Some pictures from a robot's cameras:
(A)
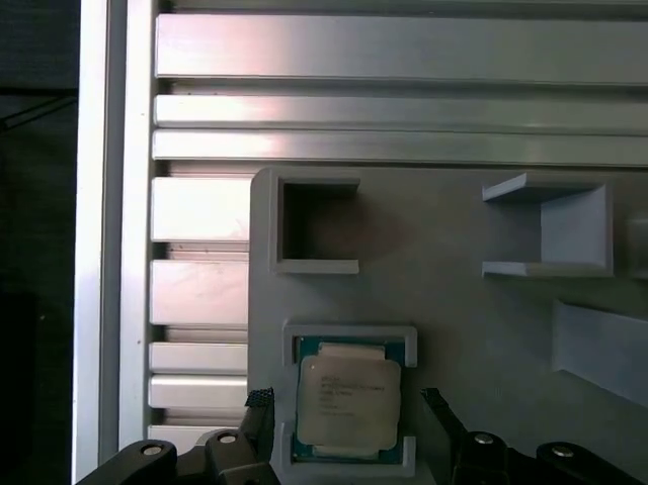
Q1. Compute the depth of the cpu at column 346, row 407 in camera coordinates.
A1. roughly 16.8 centimetres

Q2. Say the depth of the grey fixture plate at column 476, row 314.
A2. roughly 18.4 centimetres

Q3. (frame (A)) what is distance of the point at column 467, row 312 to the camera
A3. roughly 18.4 centimetres

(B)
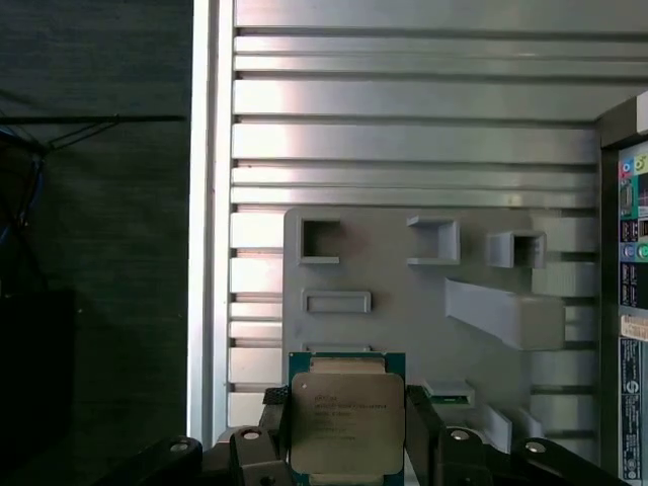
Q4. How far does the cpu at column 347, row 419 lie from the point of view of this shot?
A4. roughly 15.0 centimetres

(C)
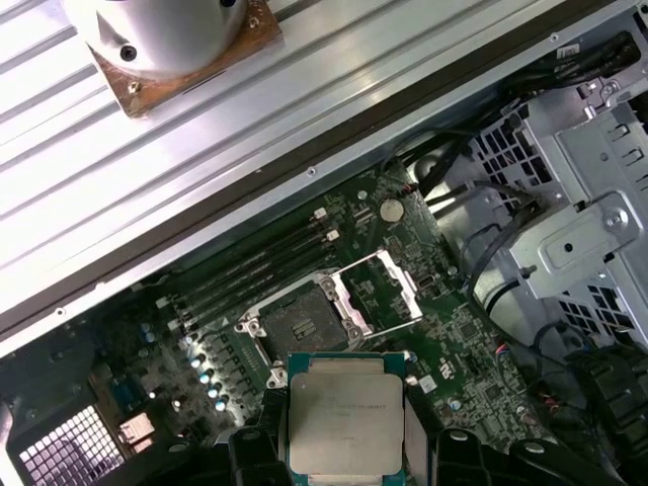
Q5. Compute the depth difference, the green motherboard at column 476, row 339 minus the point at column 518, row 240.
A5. roughly 8.3 centimetres

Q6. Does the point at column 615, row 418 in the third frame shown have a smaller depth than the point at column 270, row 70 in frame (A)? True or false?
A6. false

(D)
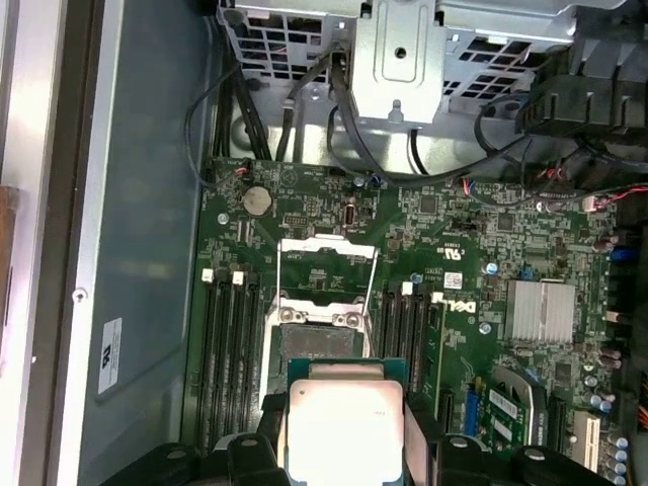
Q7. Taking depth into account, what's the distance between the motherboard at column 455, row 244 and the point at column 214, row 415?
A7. roughly 21.1 centimetres

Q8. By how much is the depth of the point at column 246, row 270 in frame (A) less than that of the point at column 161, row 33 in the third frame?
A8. 11.1 centimetres

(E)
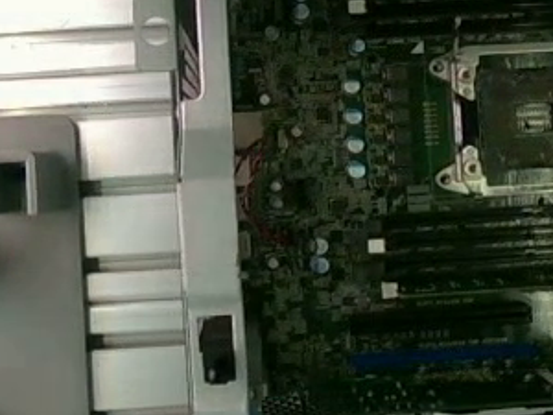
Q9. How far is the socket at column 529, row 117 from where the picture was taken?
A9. roughly 36.4 centimetres

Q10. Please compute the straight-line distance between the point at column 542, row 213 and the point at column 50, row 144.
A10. roughly 25.1 centimetres

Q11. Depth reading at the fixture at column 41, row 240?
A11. roughly 37.5 centimetres

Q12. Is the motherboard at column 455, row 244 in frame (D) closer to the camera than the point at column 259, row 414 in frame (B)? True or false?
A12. true

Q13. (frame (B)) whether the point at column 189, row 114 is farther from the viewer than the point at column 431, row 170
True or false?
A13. true

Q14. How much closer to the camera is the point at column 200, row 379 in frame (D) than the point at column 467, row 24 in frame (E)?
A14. 8.1 centimetres

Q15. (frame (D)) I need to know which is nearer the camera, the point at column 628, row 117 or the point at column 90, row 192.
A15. the point at column 90, row 192

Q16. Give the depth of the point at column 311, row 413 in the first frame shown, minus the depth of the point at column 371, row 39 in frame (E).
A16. -19.1 centimetres

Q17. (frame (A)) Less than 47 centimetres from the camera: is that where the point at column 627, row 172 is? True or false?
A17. true

